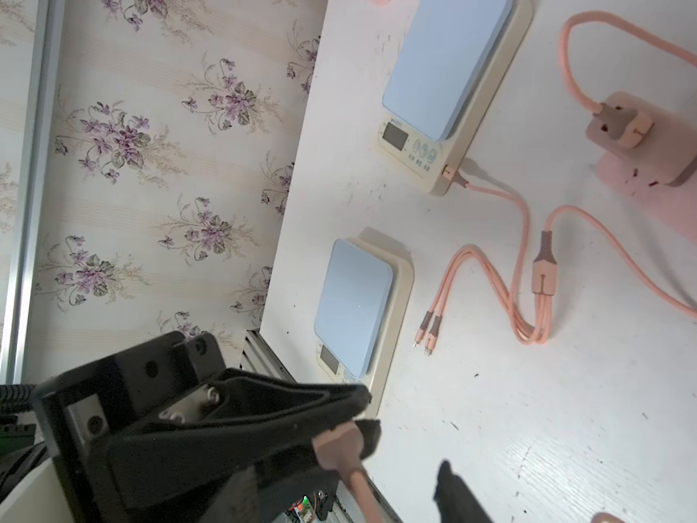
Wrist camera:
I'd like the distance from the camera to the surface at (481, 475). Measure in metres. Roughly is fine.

Approximately 0.33 metres.

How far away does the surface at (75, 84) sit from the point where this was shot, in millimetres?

Approximately 605 millimetres.

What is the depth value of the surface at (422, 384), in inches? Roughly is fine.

Approximately 16 inches.

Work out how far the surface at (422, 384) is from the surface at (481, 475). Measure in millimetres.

Approximately 93 millimetres.

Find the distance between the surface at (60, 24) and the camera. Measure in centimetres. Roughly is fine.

Approximately 55 centimetres.

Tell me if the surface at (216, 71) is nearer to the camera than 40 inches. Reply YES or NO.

YES.

